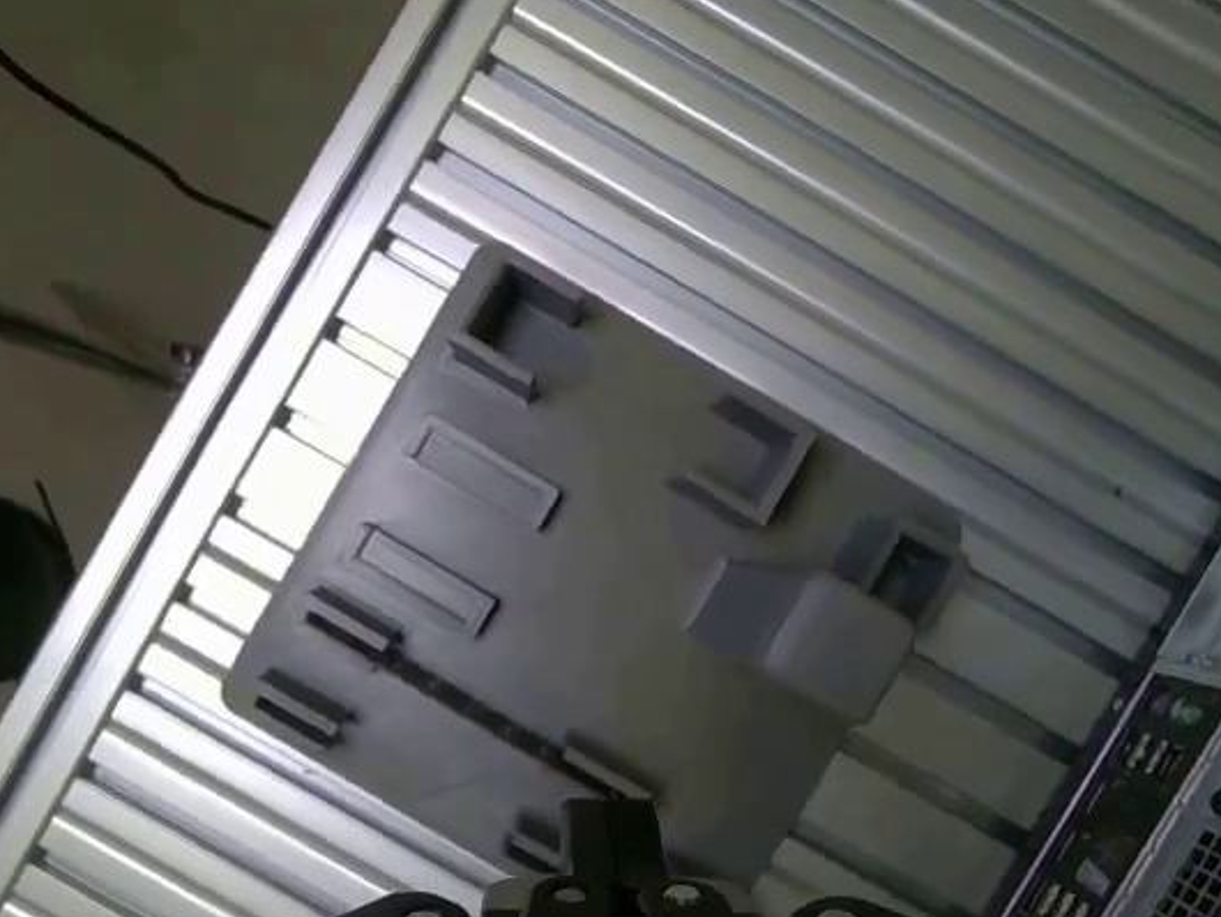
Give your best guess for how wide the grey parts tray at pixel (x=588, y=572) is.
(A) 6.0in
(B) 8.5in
(B)
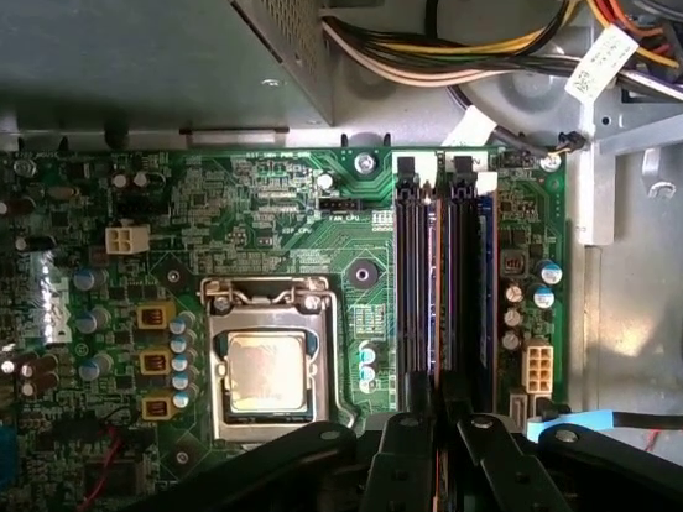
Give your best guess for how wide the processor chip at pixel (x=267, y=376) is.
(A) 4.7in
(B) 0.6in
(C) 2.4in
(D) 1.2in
(D)
